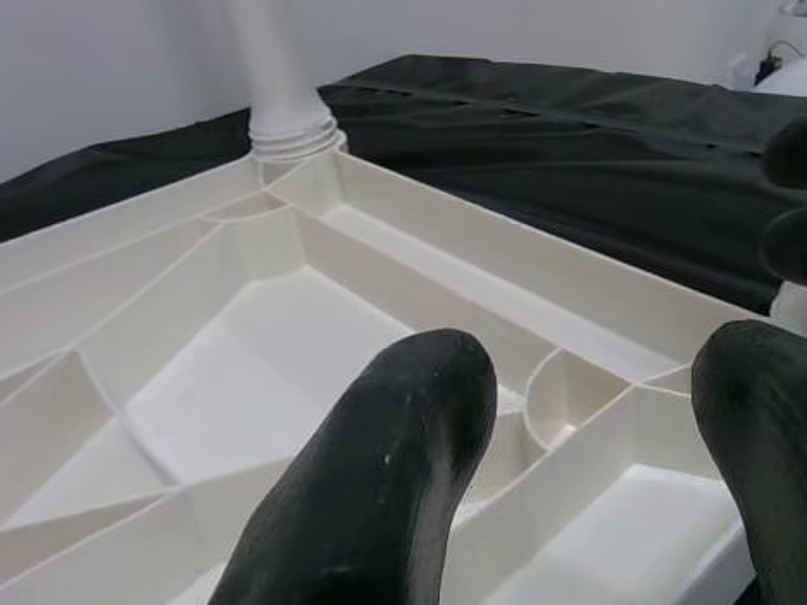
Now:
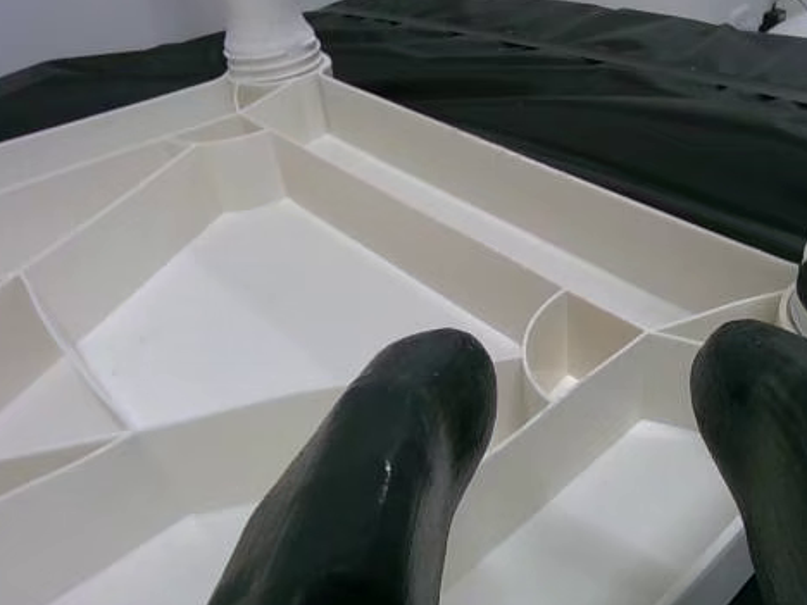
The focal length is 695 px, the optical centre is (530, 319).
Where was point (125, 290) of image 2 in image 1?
[164, 357]
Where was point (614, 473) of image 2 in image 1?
[608, 514]
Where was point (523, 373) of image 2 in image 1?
[523, 425]
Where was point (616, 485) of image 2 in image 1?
[610, 525]
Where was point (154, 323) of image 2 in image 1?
[191, 387]
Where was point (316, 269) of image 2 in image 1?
[336, 333]
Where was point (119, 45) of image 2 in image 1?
[153, 127]
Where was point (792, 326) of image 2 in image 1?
hidden
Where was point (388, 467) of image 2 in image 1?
on the gripper
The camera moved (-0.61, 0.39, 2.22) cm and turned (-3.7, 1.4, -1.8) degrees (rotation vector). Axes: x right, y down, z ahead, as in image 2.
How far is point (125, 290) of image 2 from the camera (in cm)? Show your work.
In image 1: (164, 357)
Lens distortion: small
With the camera's turn undone = (164, 357) rotated by (3.7, -1.4, 1.8) degrees = (142, 300)
Shift in x = 142 - 125 = 17 px
Pixels from centre = 142 - 530 = -388 px
Depth = (focal length · move right - pixels from centre · move ahead) / shift = (695 · (-0.61) - (-388) · 2.22) / 17 = (-423.95 - (-861.36)) / 17 = 437.41 / 17 = 25.7 cm
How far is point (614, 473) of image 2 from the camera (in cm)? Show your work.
In image 1: (608, 514)
Lens distortion: small
With the camera's turn undone = (608, 514) rotated by (3.7, -1.4, 1.8) degrees = (584, 468)
Shift in x = 584 - 614 = -30 px
Pixels from centre = 584 - 530 = 54 px
Depth = (focal length · move right - pixels from centre · move ahead) / shift = (695 · (-0.61) - 54 · 2.22) / (-30) = (-423.95 - 119.88) / (-30) = -543.83 / (-30) = 18.1 cm
